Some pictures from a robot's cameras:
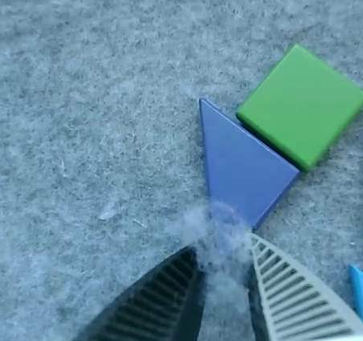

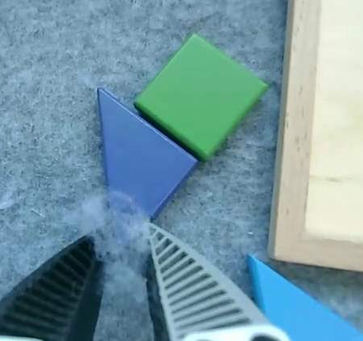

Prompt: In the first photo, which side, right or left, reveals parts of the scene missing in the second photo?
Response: left

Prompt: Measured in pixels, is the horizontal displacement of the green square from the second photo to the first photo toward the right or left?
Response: right

